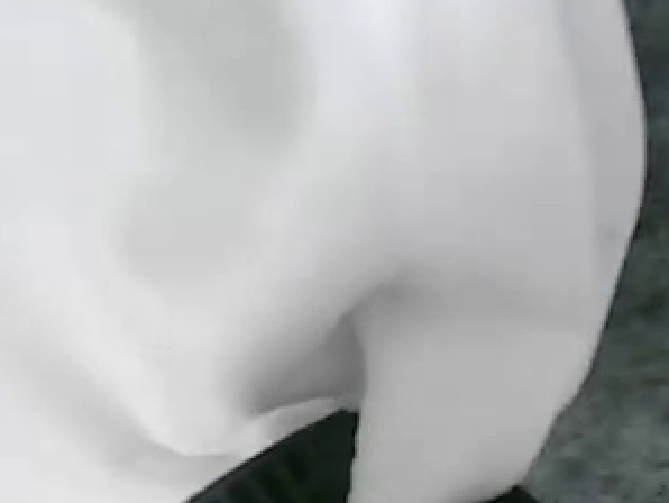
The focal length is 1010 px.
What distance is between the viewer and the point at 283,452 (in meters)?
0.120

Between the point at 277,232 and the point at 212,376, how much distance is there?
0.072ft

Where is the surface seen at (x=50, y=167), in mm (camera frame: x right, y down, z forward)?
(-31, -9, 117)

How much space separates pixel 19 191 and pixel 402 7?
0.048 m

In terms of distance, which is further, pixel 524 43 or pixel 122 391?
pixel 122 391

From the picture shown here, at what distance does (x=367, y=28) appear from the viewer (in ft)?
0.338

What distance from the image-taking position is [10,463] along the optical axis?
134 mm

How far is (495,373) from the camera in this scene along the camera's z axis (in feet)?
0.389

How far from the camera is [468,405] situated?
11.9cm

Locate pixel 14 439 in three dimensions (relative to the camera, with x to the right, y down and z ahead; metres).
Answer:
(-0.040, 0.024, 0.133)

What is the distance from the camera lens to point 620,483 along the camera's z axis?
0.427 feet

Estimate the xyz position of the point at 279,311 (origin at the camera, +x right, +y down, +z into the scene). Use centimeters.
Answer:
(-0.6, 0.7, 11.8)

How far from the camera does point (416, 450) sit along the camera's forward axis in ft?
0.389

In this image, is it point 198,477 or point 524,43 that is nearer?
point 524,43

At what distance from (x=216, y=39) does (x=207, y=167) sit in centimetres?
1.4

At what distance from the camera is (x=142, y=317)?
0.122 metres

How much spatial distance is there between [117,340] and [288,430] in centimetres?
2.3

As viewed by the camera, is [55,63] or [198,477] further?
[198,477]

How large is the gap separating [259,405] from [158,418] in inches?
0.50

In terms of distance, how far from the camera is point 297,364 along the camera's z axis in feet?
0.404

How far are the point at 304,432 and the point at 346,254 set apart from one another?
24 mm
